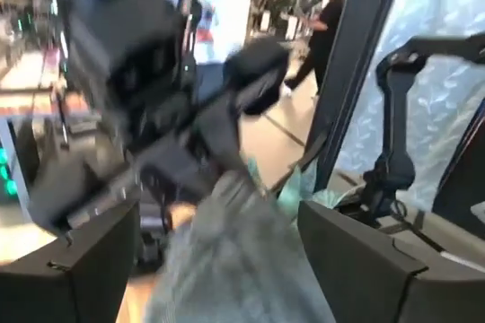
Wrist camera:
Right now, the cloth seen at [230, 266] is 2.8 cm from the gripper tips.
